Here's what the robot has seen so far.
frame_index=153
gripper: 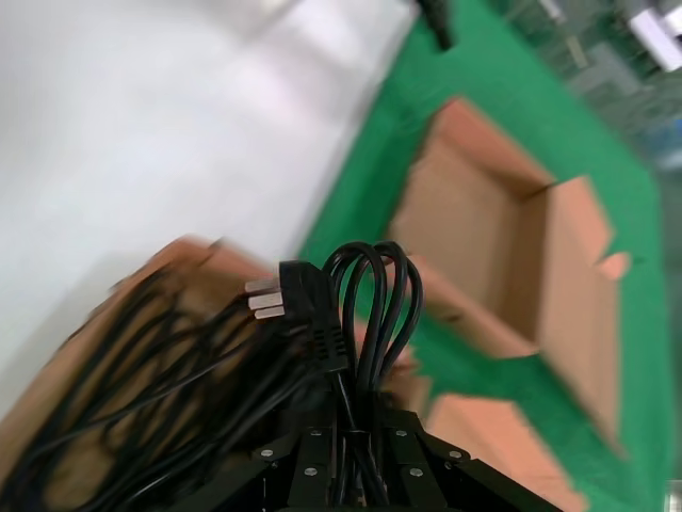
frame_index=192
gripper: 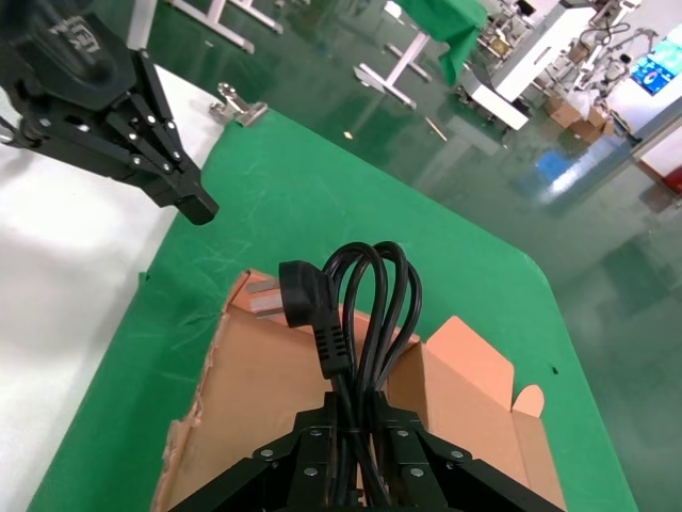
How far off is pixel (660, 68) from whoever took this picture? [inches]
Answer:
217.8
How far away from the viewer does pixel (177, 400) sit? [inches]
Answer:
11.9
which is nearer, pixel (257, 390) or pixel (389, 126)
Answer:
pixel (257, 390)
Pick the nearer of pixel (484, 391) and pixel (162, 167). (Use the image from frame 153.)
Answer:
pixel (162, 167)
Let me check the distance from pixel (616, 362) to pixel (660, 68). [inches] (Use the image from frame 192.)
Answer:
199.6
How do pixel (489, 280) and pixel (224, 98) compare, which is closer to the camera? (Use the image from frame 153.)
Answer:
pixel (224, 98)
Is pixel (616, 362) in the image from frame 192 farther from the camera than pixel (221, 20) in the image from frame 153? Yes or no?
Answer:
yes
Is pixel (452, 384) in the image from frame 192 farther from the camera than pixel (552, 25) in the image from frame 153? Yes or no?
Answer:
no
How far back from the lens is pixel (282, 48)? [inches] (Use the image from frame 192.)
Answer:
120.0
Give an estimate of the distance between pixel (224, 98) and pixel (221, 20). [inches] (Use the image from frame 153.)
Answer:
4.0
